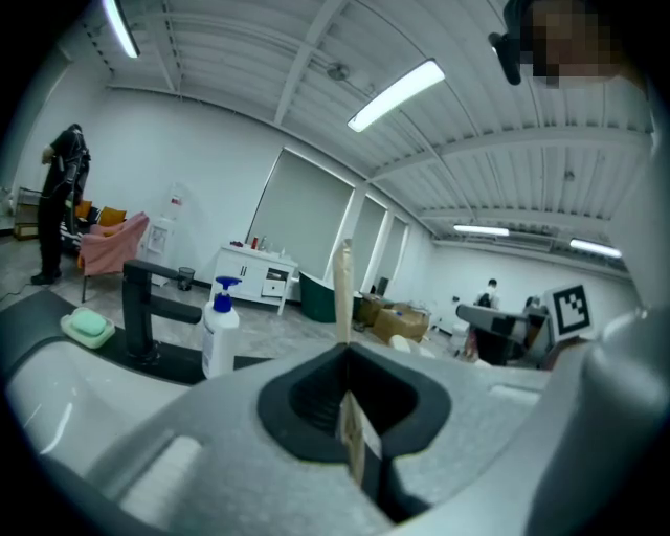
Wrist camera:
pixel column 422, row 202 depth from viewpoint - 131 inches
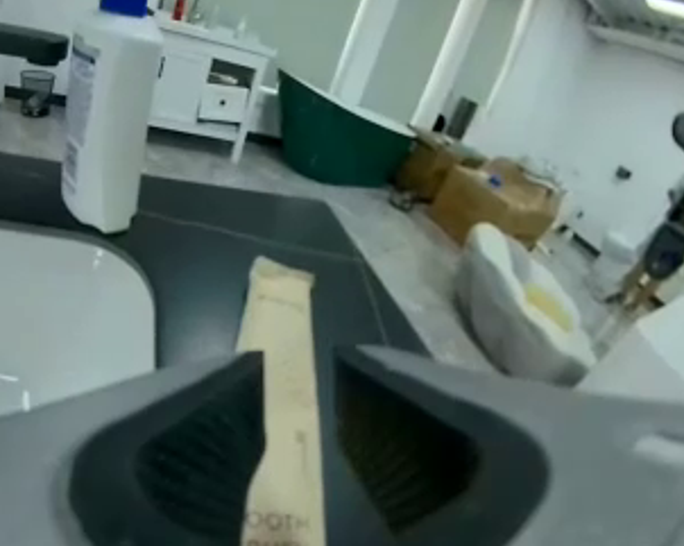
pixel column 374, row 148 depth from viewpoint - 95 inches
